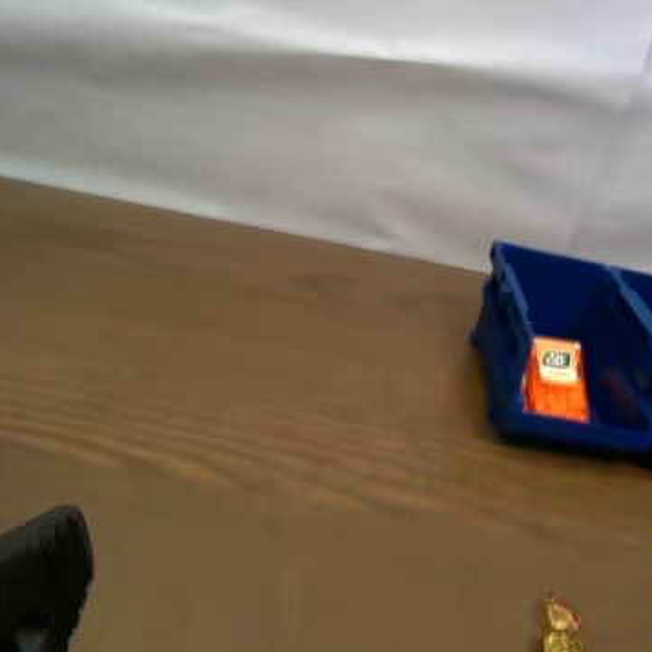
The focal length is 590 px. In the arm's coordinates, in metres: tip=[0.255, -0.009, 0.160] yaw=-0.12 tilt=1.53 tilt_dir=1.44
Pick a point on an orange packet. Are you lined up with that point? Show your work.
Orange packet: pixel (552, 386)
Where the gripper would land, going straight down: below the image
Offset right in the image ≈ 0.135 m
Offset up in the image ≈ 0.261 m
Image right, in the arm's axes = (cos(yaw), sin(yaw)) = (cos(-0.12), sin(-0.12)) = (0.993, -0.120)
Image up, in the arm's axes = (-sin(yaw), cos(yaw)) = (0.120, 0.993)
Move = offset right * image right + offset up * image up = 0.135 * (0.993, -0.120) + 0.261 * (0.120, 0.993) = (0.165, 0.243) m
Target = tip + move = (0.255, -0.009) + (0.165, 0.243) = (0.420, 0.234) m
Distance to move = sqrt(0.165^2 + 0.243^2) = 0.294 m
Lined up (within 0.02 m)? 0.294 >= 0.02, so no
